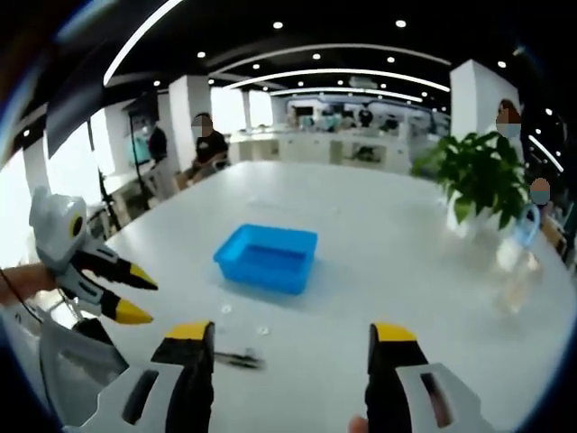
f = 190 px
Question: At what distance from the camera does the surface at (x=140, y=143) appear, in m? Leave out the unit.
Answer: 1.33

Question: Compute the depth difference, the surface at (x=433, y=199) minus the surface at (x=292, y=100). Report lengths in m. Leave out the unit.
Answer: -4.28

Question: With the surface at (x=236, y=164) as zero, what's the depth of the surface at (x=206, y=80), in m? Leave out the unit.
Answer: 1.65

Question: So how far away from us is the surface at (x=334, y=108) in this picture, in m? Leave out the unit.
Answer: 4.58

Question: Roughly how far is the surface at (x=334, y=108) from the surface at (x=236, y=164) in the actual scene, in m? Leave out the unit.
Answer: 4.87

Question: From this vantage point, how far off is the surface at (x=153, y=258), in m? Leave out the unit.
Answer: 0.40

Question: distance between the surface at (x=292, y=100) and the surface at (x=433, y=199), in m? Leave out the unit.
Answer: 5.80

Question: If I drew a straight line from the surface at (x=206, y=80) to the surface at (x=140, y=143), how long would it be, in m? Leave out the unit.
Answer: 2.73

